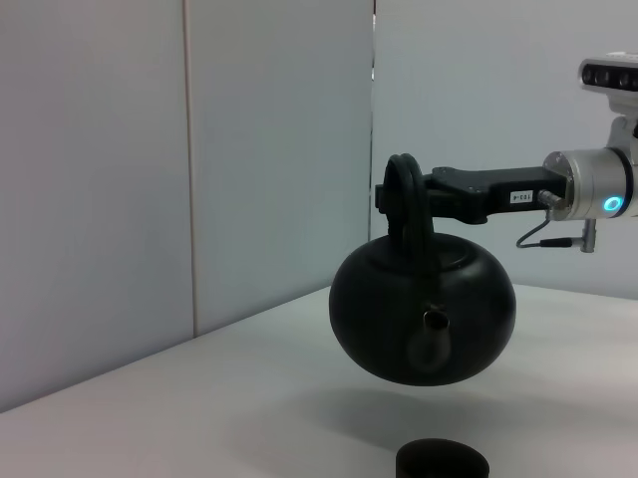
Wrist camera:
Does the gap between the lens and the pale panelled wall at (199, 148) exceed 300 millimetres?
Yes
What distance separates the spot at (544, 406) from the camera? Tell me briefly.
Close to 474 millimetres.
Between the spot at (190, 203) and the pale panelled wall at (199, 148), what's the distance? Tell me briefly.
Roughly 57 millimetres.
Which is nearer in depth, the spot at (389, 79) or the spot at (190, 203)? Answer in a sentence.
I'd say the spot at (190, 203).
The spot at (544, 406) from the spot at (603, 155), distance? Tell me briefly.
~195 millimetres
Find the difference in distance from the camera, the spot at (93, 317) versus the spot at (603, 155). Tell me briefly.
Close to 107 millimetres.
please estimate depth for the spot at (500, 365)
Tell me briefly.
About 558 millimetres.
